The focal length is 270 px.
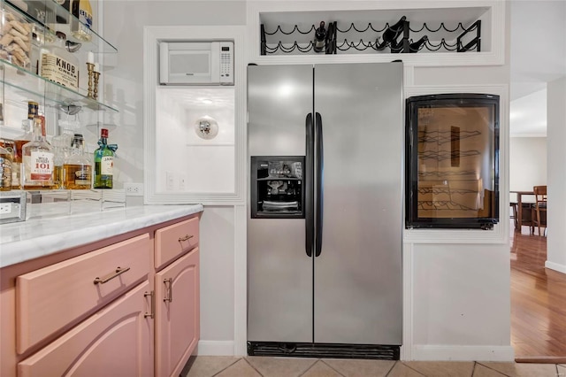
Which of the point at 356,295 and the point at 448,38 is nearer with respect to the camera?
the point at 356,295

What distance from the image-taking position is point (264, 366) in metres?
1.67

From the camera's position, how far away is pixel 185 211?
1503 millimetres

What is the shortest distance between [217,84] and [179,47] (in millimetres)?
356

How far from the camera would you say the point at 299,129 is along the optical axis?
170 cm

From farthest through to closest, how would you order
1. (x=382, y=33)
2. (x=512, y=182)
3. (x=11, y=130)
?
(x=512, y=182) → (x=382, y=33) → (x=11, y=130)

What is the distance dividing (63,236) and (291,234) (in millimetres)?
1194

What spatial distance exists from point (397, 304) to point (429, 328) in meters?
0.30

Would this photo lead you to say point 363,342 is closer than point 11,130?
No

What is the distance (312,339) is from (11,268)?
5.19 ft

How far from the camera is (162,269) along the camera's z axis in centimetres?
126

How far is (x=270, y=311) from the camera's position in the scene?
1722 millimetres

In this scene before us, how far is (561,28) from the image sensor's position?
8.14 feet

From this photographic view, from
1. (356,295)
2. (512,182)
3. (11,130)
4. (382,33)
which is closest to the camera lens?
(11,130)

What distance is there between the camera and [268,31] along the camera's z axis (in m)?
2.03

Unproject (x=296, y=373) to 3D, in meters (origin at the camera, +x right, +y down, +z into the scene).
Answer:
(0.08, 1.11, 1.62)

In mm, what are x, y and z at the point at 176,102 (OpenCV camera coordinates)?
(-806, -652, 2029)

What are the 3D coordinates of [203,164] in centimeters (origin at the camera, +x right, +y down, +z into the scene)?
(-66, -20, 224)

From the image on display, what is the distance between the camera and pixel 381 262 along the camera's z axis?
169cm

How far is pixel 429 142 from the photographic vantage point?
1.76 metres

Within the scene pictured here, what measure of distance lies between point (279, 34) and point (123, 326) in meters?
2.07

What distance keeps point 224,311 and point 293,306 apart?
0.47 m

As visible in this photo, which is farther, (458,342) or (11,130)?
(458,342)
